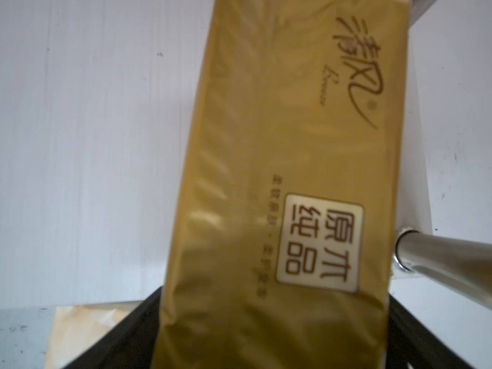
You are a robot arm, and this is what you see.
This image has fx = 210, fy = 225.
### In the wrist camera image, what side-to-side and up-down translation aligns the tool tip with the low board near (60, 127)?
13.8 centimetres left, 5.6 centimetres up

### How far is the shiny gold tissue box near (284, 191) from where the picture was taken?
6.4 centimetres

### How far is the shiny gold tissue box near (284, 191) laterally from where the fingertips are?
0.6 centimetres right

